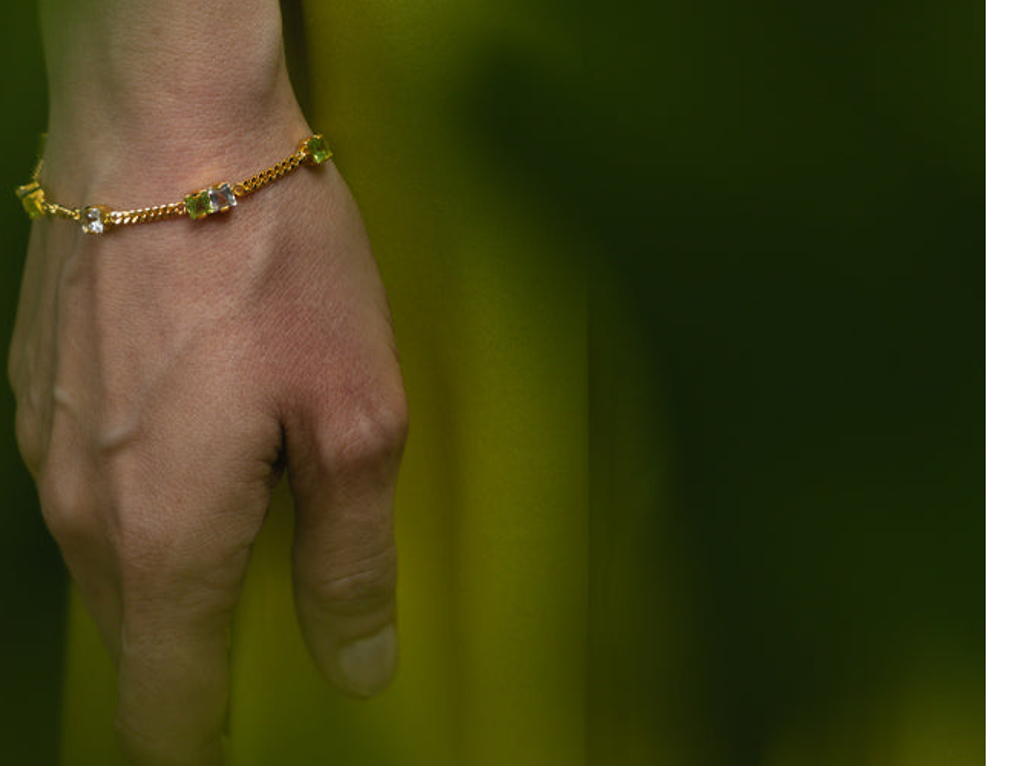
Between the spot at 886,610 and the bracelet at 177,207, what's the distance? Around 18.4 cm.
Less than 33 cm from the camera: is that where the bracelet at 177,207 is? No.
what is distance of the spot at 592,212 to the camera Roughly 59.4 cm from the viewpoint.
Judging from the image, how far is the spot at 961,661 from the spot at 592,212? Roughly 13.0 cm in a straight line.
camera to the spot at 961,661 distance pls It's roughly 59.7 cm from the lens.
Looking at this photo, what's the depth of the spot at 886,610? Somewhere near 59.7 cm.
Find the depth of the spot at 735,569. 60.0 cm from the camera.
